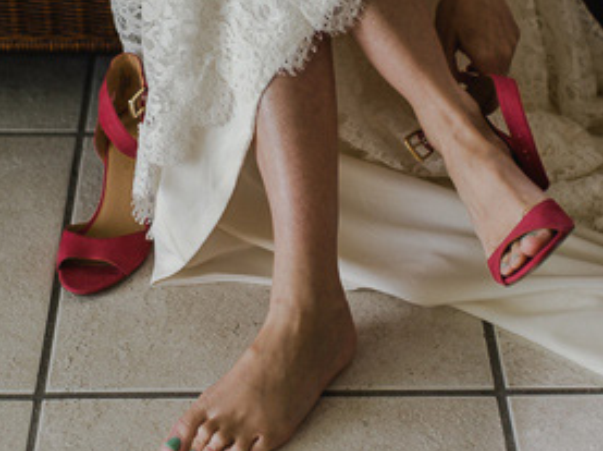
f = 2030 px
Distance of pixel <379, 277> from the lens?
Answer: 1.48 metres
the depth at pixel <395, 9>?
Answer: 1.38 metres
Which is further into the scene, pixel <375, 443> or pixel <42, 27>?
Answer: pixel <42, 27>
